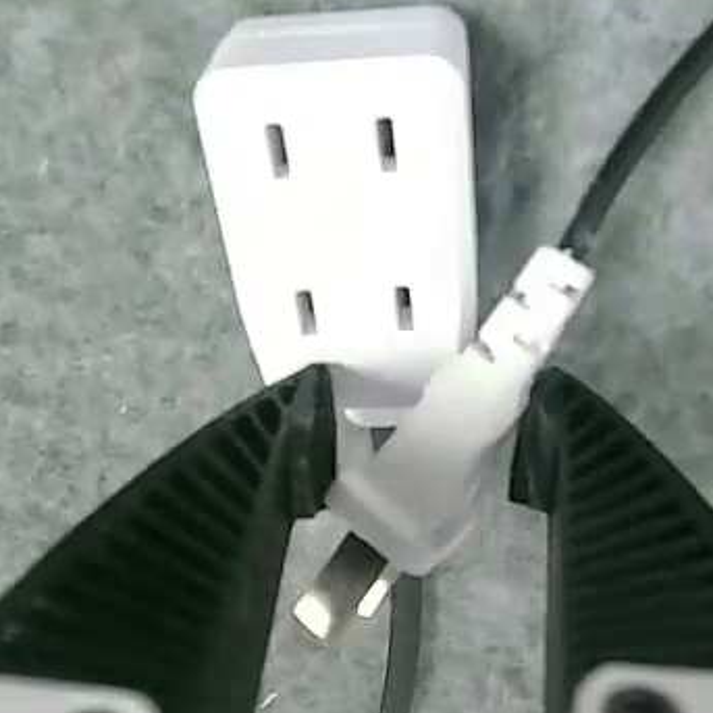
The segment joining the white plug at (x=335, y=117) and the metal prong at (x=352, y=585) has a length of 6.4 cm.
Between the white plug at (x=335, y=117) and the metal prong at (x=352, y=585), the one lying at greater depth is the metal prong.
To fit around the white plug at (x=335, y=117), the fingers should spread 2.8 cm.
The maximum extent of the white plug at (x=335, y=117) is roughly 5.2 cm.
